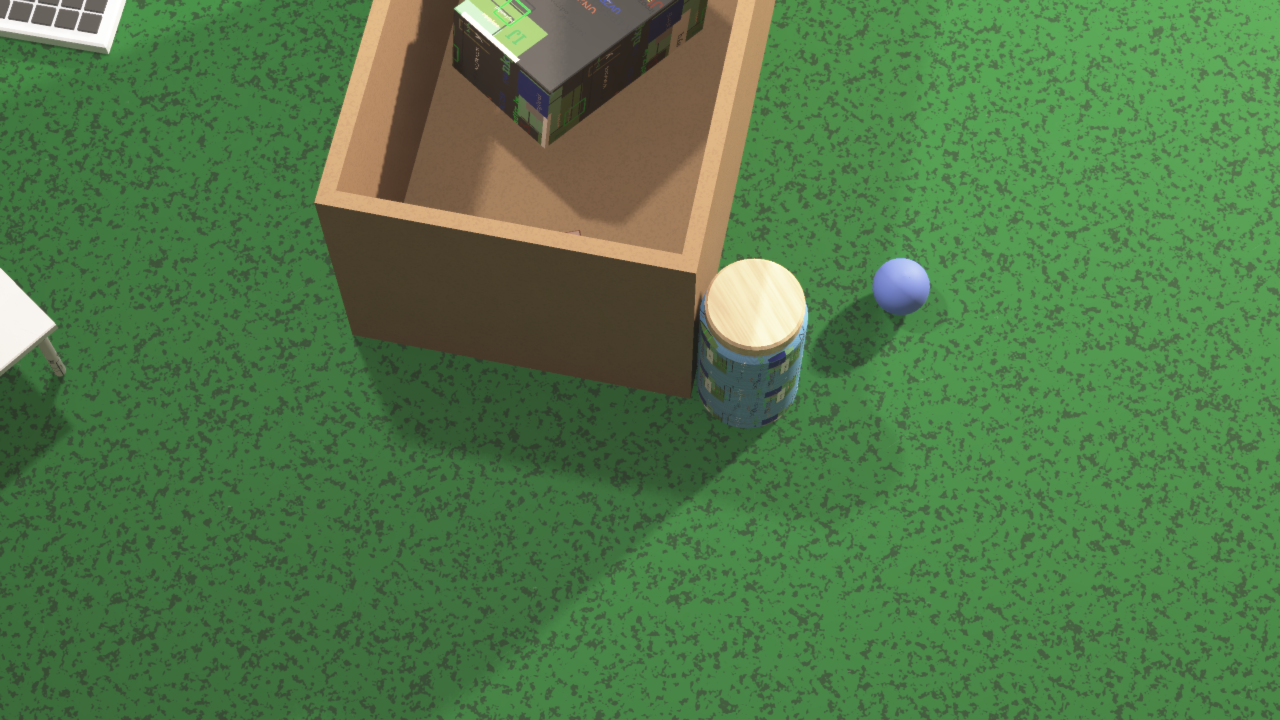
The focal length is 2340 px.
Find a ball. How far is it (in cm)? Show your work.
Location: (901, 286)
Edge pixels: (872, 286), (929, 286)
Span in pixels = 929 - 872 = 57 px
Physical span ~ 4.2 cm
Depth = focal length * physical span / span in pixels = 2340 * 4.2 / 57 = 172.4 cm
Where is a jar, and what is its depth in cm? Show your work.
Location: (751, 343)
Edge pixels: (698, 340), (803, 346)
Span in pixels = sqrt((803 - 698)**2 + (346 - 340)**2) = 105 px
Physical span ~ 7.3 cm
Depth = focal length * physical span / span in pixels = 2340 * 7.3 / 105 = 162.7 cm
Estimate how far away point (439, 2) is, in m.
1.797
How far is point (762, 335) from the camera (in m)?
1.604
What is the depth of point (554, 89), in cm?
167.4
